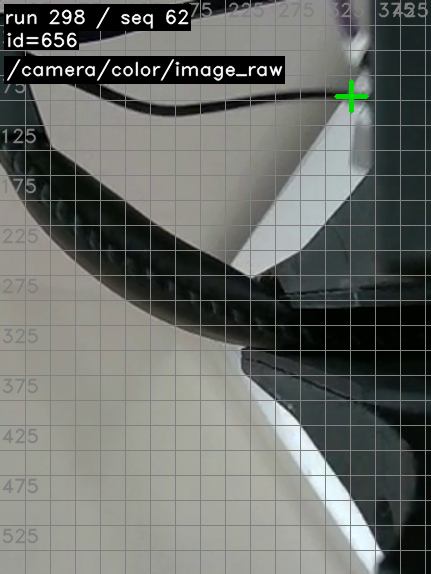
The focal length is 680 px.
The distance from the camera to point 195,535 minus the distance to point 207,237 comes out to -26 centimeters.
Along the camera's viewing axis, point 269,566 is 68 centimeters out.
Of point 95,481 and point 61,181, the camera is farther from point 95,481.
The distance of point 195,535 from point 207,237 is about 40 centimeters.
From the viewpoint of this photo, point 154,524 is 64 centimeters away.
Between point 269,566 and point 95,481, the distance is 20 centimeters.
